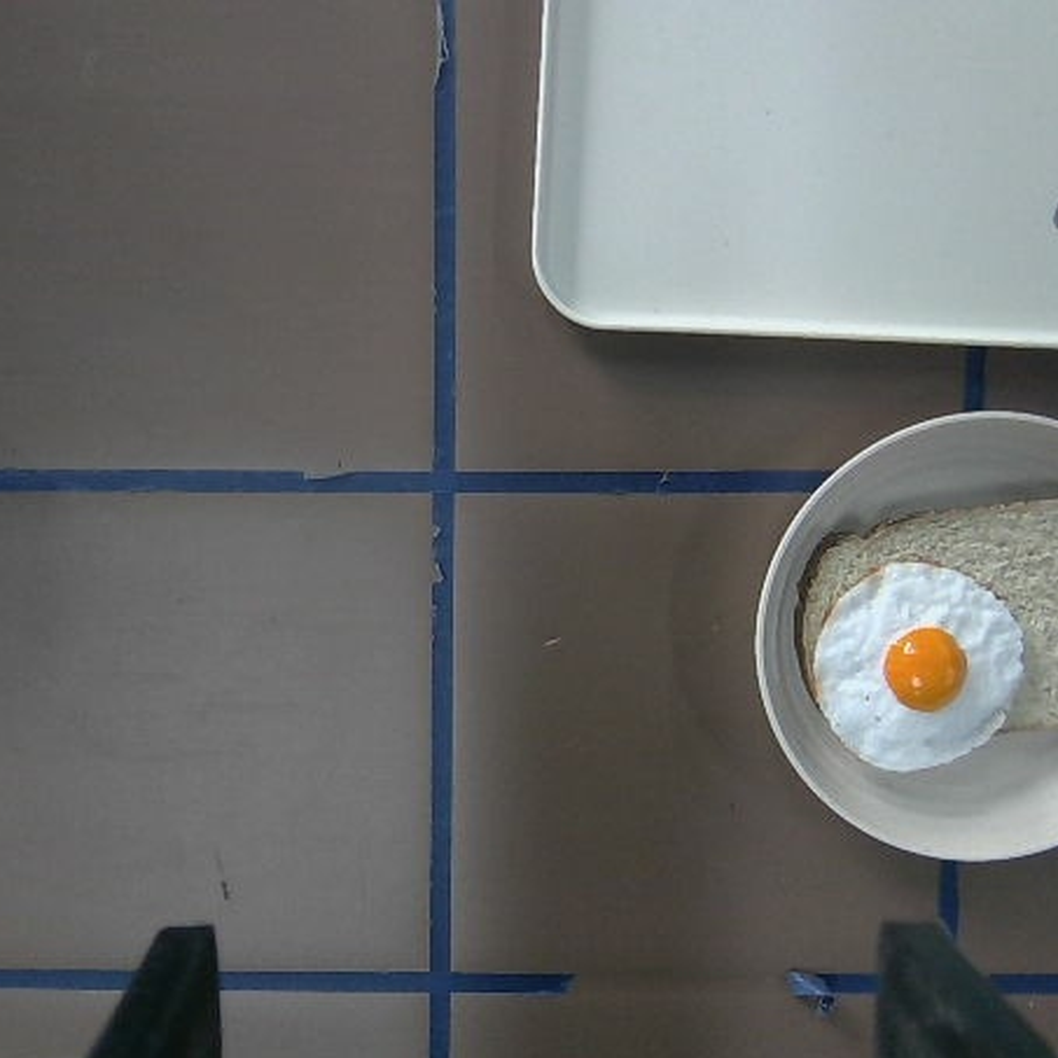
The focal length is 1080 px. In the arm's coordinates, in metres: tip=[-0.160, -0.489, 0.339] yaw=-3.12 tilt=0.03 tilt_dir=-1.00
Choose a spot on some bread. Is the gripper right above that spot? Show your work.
Bread: pixel (1038, 554)
Going straight down, the gripper lands at: (493, 627)
Error right in the image ≈ 0.241 m
Error up in the image ≈ 0.034 m
Image right, in the arm's axes = (cos(yaw), sin(yaw)) = (cos(-3.12), sin(-3.12)) = (-1.000, -0.022)
Image up, in the arm's axes = (-sin(yaw), cos(yaw)) = (0.022, -1.000)
Move = error right × image right + error up × image up = 0.241 × (-1.000, -0.022) + 0.034 × (0.022, -1.000) = (-0.240, -0.039) m
Target = tip + move = (-0.160, -0.489) + (-0.240, -0.039) = (-0.400, -0.528) m
Length of the move = √((-0.240)² + (-0.039)²) = 0.243 m
Lined up (within 0.02 m)? 0.243 ≥ 0.02, so no
